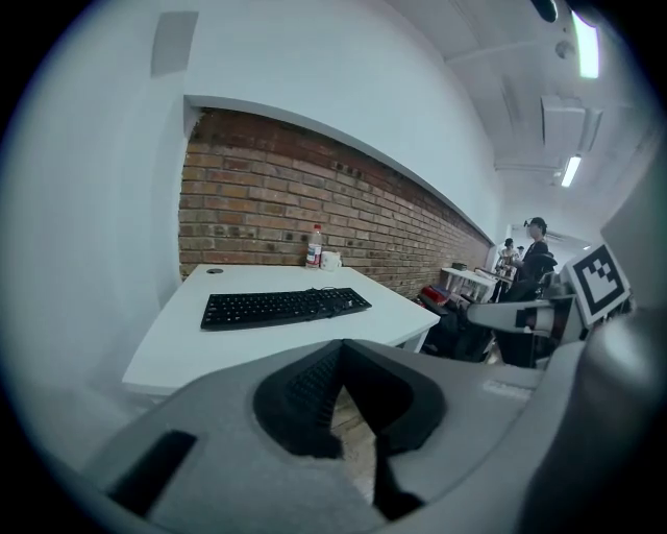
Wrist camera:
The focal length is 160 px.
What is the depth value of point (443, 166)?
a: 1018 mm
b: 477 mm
a: 1018 mm
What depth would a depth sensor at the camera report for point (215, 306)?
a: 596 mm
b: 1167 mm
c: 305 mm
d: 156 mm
c: 305 mm
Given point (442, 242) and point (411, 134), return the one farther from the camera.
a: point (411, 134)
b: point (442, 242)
b: point (442, 242)
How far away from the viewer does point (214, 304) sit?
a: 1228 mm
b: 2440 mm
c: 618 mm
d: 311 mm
d: 311 mm
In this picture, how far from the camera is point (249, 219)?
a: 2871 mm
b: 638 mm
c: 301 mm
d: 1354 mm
b: 638 mm
